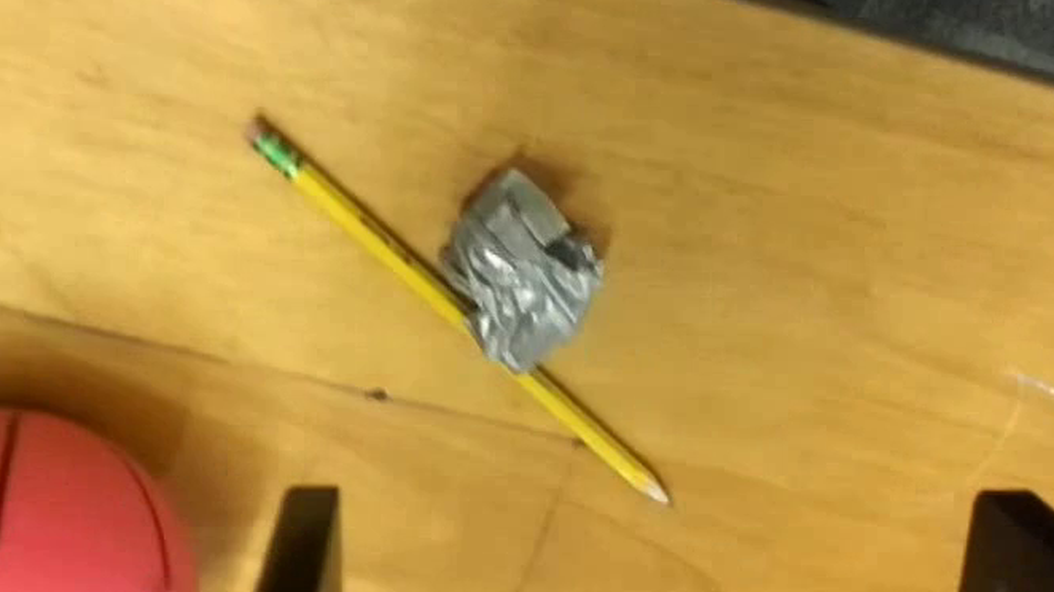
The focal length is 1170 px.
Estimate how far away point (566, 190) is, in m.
0.331
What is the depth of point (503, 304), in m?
0.329
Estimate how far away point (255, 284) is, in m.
0.346
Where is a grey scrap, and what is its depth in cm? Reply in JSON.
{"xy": [519, 260], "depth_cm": 31.9}
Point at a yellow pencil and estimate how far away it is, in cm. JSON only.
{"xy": [314, 183], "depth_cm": 32.3}
